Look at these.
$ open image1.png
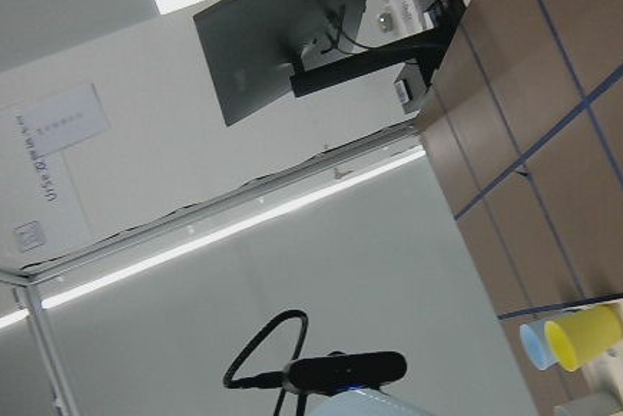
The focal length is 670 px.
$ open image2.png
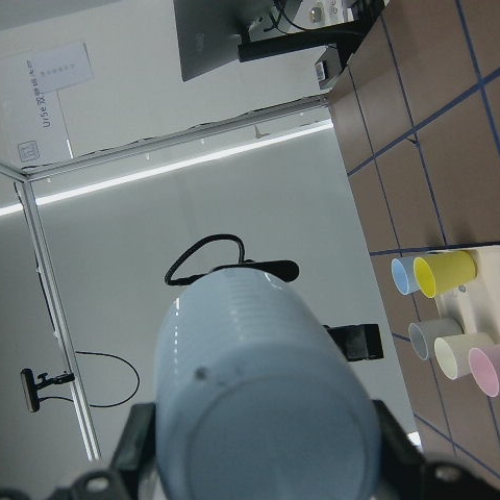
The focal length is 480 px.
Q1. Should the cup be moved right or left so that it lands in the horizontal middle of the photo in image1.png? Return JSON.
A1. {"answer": "left"}

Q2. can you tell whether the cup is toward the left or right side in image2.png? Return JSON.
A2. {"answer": "right"}

